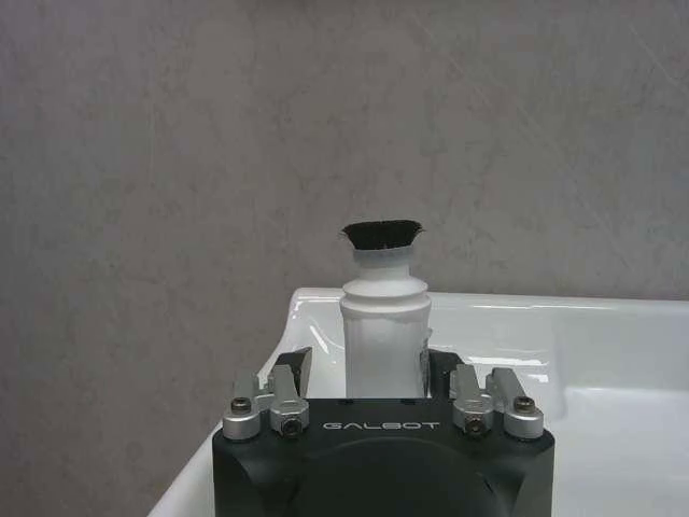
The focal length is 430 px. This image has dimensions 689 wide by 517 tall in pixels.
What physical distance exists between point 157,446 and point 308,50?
435mm

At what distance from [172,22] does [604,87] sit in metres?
0.364

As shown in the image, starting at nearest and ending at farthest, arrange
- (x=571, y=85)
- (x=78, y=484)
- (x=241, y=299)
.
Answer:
1. (x=571, y=85)
2. (x=241, y=299)
3. (x=78, y=484)

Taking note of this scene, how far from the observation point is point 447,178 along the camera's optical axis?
358mm

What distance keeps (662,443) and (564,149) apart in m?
0.224

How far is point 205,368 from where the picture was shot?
433 millimetres

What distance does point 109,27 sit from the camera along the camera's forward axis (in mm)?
378

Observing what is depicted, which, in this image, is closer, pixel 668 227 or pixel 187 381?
pixel 668 227

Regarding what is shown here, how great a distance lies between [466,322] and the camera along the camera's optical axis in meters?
0.344

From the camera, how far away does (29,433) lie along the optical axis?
0.488 meters

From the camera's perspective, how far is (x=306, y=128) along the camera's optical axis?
1.207ft

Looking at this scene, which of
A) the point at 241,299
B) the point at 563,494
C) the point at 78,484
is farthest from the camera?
the point at 78,484

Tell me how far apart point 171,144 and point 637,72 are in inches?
15.48

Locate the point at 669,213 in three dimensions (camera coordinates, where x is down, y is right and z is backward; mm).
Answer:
(-40, 260, -337)

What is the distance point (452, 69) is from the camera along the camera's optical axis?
1.116 feet

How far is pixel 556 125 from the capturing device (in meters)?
0.337

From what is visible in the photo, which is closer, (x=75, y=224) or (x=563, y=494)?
(x=563, y=494)

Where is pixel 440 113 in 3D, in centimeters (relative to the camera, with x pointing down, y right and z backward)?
(-12.4, 7.8, -34.8)

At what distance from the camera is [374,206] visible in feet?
1.221

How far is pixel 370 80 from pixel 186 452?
0.425 meters

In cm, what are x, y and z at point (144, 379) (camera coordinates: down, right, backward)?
(12.3, -21.5, -44.7)
